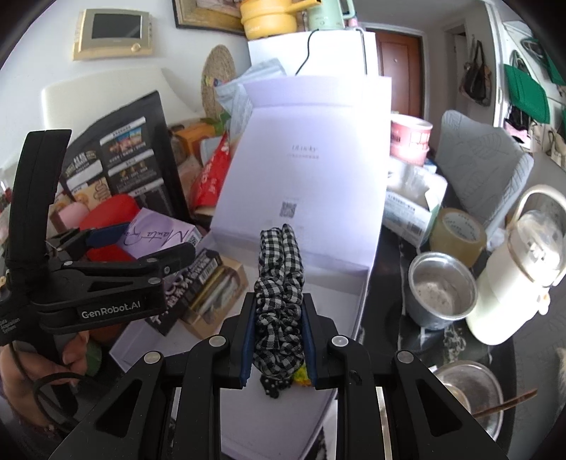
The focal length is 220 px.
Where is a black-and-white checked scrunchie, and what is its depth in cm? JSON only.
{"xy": [278, 353], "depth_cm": 9.5}
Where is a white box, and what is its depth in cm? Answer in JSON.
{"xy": [333, 178], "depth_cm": 25.1}
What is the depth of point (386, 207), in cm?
33.2
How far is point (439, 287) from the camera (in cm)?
23.3
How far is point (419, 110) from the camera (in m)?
2.50
